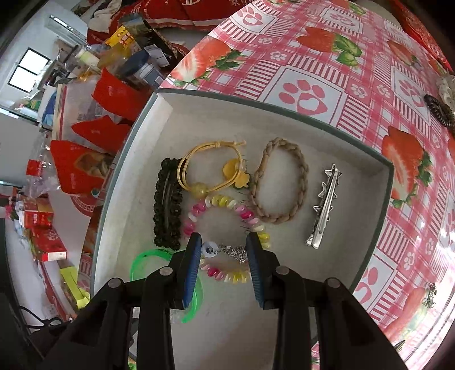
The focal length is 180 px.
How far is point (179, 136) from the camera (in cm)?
16.0
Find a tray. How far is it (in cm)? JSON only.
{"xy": [355, 256], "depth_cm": 9.1}
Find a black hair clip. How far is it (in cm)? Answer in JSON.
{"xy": [167, 207], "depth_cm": 14.5}
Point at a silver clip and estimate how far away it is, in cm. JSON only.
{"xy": [326, 207], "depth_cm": 11.2}
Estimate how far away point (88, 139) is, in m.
0.304
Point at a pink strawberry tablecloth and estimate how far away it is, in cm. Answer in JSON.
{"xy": [312, 65], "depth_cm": 13.4}
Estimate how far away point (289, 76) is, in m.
0.141
